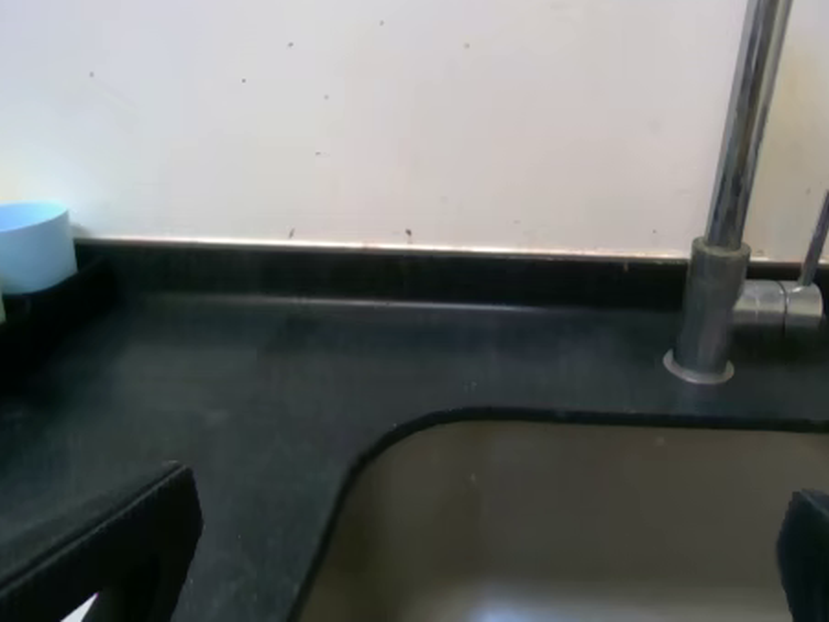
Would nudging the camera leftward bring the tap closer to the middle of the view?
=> no
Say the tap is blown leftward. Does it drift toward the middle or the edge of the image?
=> the middle
